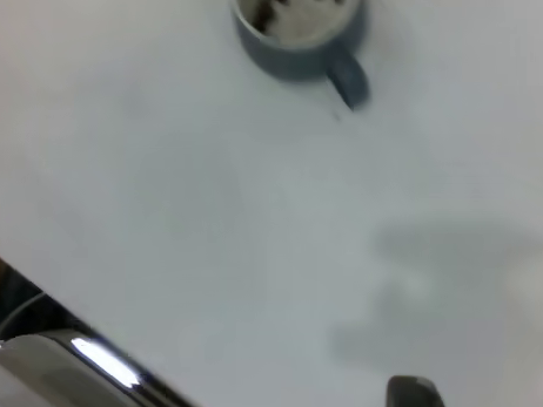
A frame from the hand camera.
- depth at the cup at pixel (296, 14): 53.1 centimeters
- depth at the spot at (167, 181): 54.7 centimeters
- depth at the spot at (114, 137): 55.4 centimeters
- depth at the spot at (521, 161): 51.3 centimeters
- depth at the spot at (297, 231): 53.2 centimeters
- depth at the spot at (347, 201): 52.8 centimeters
